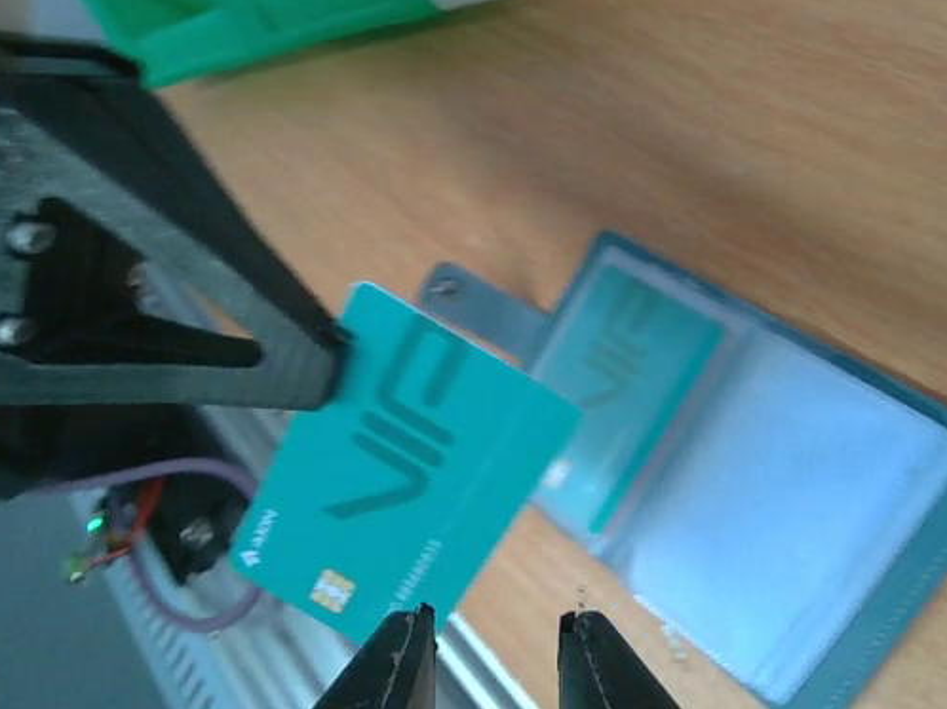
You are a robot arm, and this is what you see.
### Is the teal card seen at (x=392, y=489) less than 3.1 centimeters from the gripper's fingertips? Reply YES or NO.
NO

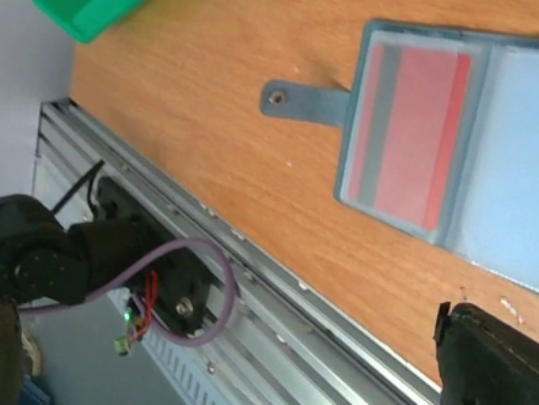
### Is the small strap seen at (x=292, y=101) less than 50 centimeters from the gripper's fingertips? Reply YES or NO.
YES

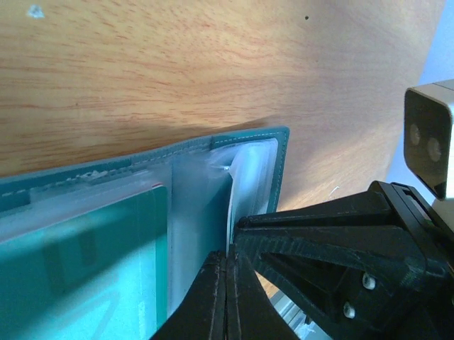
### Is the teal card seen at (x=86, y=276) less than 2 centimeters from the gripper's fingertips? Reply YES or NO.
NO

